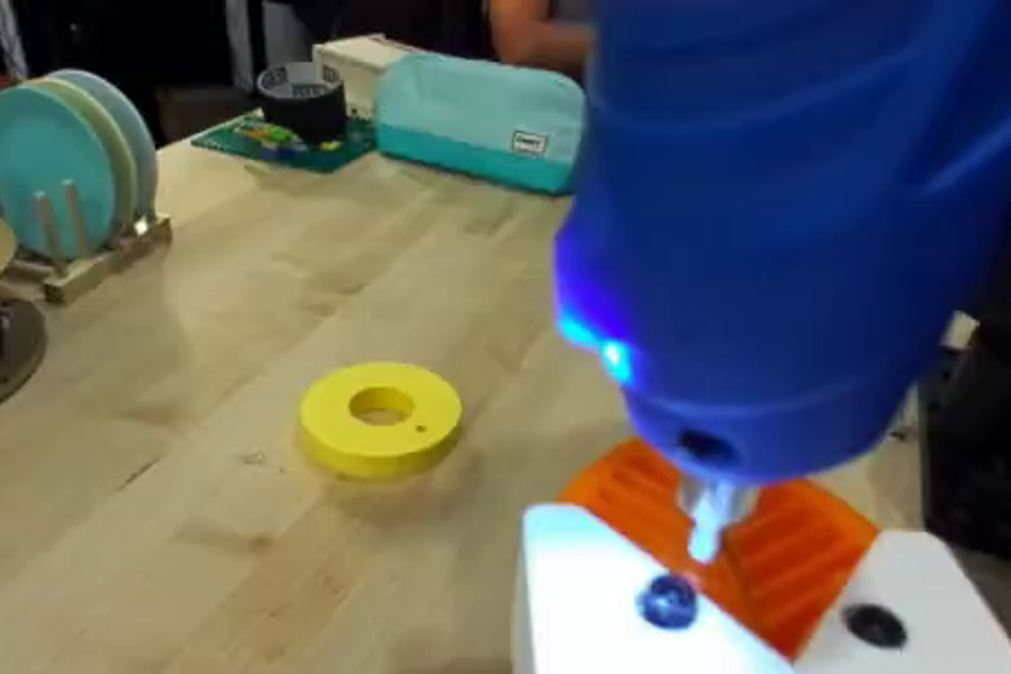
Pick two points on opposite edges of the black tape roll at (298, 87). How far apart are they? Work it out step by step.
Actual size ~ 8.2 cm
Opposite edges: (261, 107), (345, 99)
Size in the image = sqrt((345 - 261)**2 + (107 - 99)**2) = 84 px
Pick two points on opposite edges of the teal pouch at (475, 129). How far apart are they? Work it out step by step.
Actual size ~ 10.2 cm
Opposite edges: (467, 171), (488, 63)
Size in the image = sqrt((488 - 467)**2 + (171 - 63)**2) = 110 px
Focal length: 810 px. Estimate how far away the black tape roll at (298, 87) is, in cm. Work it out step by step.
Depth = focal length * actual size / size in the image = 810 * 8.2 / 84 = 79.1 cm
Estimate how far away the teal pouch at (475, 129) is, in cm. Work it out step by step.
Depth = focal length * actual size / size in the image = 810 * 10.2 / 110 = 75.1 cm
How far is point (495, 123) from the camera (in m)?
0.762
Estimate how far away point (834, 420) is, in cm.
9.1
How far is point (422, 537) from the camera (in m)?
0.392
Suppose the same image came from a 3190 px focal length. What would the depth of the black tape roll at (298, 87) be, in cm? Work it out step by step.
Depth = focal length * actual size / size in the image = 3190 * 8.2 / 84 = 311.4 cm
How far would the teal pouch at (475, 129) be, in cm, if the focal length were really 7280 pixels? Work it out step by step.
Depth = focal length * actual size / size in the image = 7280 * 10.2 / 110 = 675.1 cm
